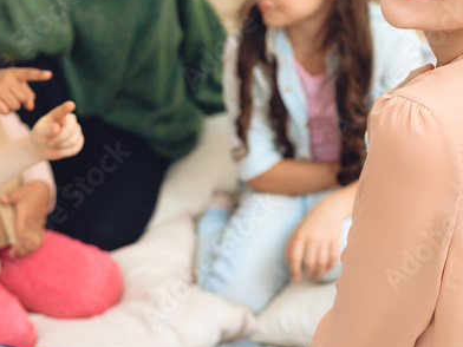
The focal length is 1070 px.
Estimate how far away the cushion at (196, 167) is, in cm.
207.0
